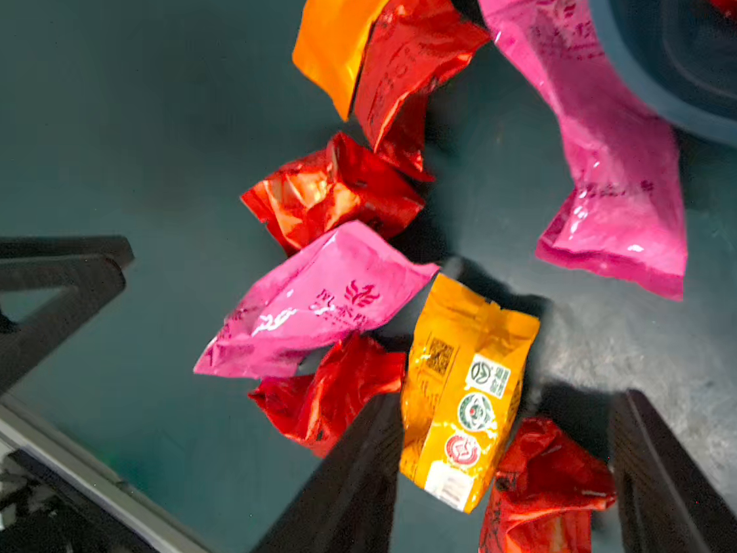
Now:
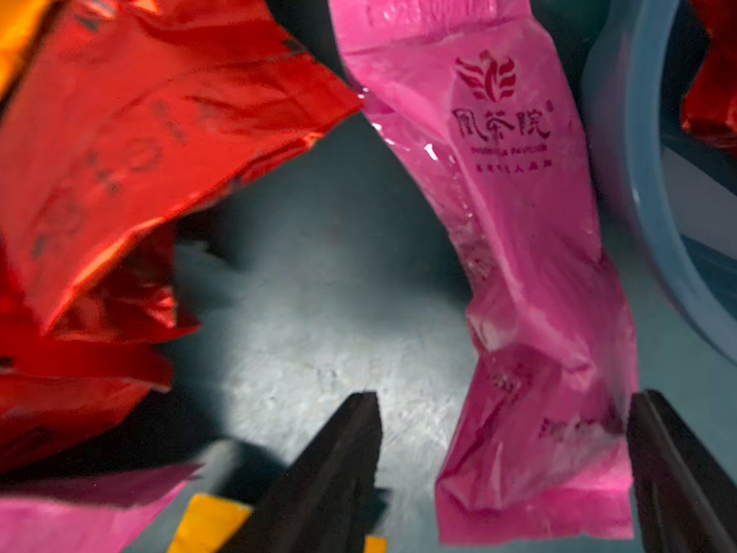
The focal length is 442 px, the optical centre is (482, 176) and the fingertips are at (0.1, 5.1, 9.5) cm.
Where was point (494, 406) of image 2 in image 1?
[569, 198]
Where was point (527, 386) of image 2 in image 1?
[583, 173]
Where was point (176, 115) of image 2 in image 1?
[412, 52]
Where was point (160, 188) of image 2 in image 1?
[407, 81]
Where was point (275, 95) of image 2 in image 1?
[451, 39]
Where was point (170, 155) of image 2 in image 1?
[410, 68]
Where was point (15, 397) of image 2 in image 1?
[368, 198]
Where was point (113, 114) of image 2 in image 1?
[391, 57]
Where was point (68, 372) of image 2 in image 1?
[385, 191]
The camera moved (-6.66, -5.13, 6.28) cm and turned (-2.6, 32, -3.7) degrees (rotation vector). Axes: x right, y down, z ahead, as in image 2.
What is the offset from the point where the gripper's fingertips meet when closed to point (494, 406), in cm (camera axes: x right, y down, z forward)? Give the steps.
Same point in image 1: (569, 198)
Lens distortion: small
Corrected for the turn = (569, 198) rotated by (2.6, -32, 3.7) degrees = (313, 175)
Parallax in y = 175 − 406 = -231 px
Pixels from centre = 175 − 176 = -1 px
Depth = (focal length × move down − pixels from centre × move ahead) ÷ parallax = (442 × (-5.13) − (-1) × 6.28) ÷ (-231) = (-2267.46 − (-6.28)) ÷ (-231) = -2261.18 ÷ (-231) = 9.8 cm
Right of the camera ≈ 0.3 cm
Down from the camera ≈ 4.7 cm
Offset = (right, down, depth) − fingertips = (0.3, 4.7, 9.8) − (0.1, 5.1, 9.5) = (0.2, -0.4, 0.3) cm
If I closed now, would that point be between the fingertips? yes
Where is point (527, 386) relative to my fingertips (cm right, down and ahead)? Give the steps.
Same point in image 1: (583, 173)
Lens distortion: small
Corrected for the turn = (583, 173) rotated by (2.6, -32, 3.7) degrees = (329, 150)
Parallax in y = 150 − 386 = -236 px
Pixels from centre = 150 − 176 = -26 px
Depth = (focal length × move down − pixels from centre × move ahead) ÷ parallax = (442 × (-5.13) − (-26) × 6.28) ÷ (-236) = (-2267.46 − (-163.28)) ÷ (-236) = -2104.18 ÷ (-236) = 8.9 cm
Right of the camera ≈ 0.9 cm
Down from the camera ≈ 4.0 cm
Offset = (right, down, depth) − fingertips = (0.9, 4.0, 8.9) − (0.1, 5.1, 9.5) = (0.8, -1.1, -0.6) cm
If I closed now, would that point be between the fingertips? maybe
